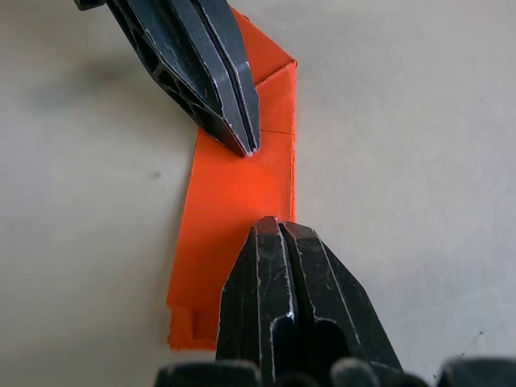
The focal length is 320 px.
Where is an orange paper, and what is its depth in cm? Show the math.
Position in the image: (234, 189)
Edge pixels: (191, 177), (294, 197)
Size in pixels = √((294 − 191)² + (197 − 177)²) = 105 px
Physical size ≈ 3.7 cm
Distance from the camera = focal length × physical size ÷ size in pixels = 320 × 3.7 ÷ 105 = 11.3 cm
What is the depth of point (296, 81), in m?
0.130
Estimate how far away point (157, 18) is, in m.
0.098
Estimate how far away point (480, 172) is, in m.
0.121
